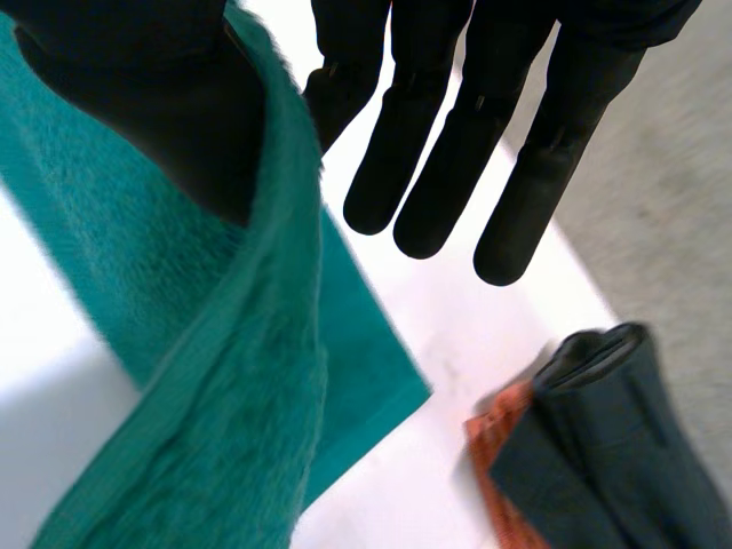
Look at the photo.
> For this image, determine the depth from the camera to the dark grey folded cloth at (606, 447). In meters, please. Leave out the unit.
0.274
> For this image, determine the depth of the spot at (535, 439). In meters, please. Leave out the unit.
0.300
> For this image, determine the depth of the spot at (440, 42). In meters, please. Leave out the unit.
0.122
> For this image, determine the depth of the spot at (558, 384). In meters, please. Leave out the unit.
0.325
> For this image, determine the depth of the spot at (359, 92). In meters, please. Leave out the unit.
0.133
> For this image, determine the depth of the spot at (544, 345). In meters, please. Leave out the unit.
0.502
